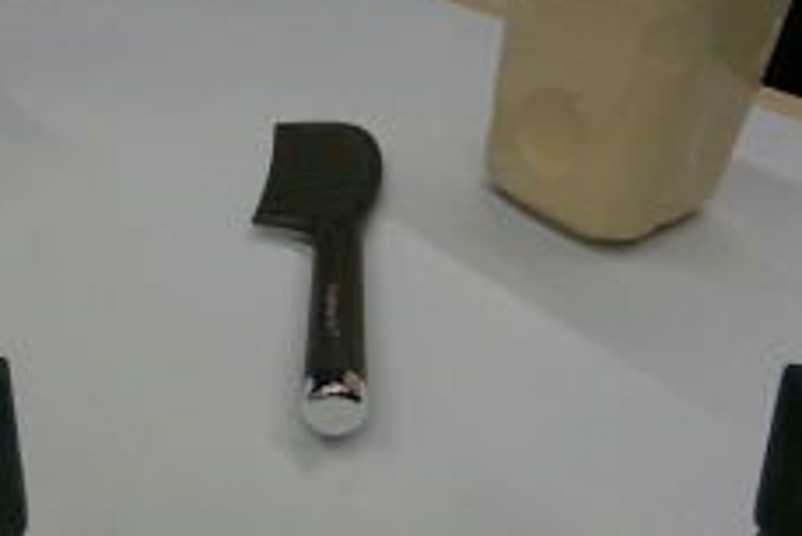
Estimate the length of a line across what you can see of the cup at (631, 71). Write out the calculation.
Actual span ~ 9.6 cm
Edge pixels: (503, 46), (750, 95)
Span in pixels = sqrt((750 - 503)**2 + (95 - 46)**2) = 252 px
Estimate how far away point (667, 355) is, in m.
0.258
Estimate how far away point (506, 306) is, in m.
0.278
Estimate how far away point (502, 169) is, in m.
0.325
